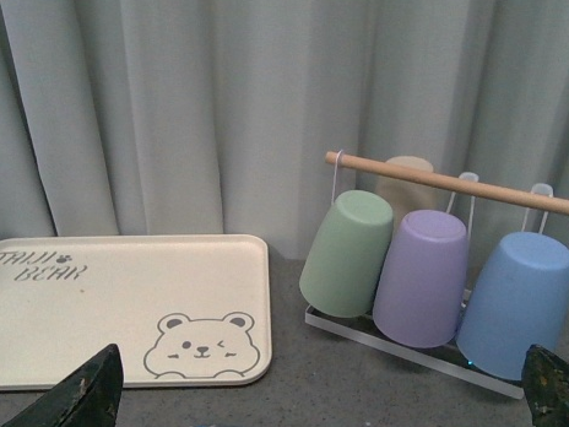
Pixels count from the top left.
spatial distance the surface at column 299, row 258 to the surface at column 510, row 330 = 32cm
range the surface at column 287, row 59 to the surface at column 394, row 304 = 29cm
camera depth of the surface at column 14, row 32 = 52cm
lens-to-surface at column 442, row 115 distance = 57cm
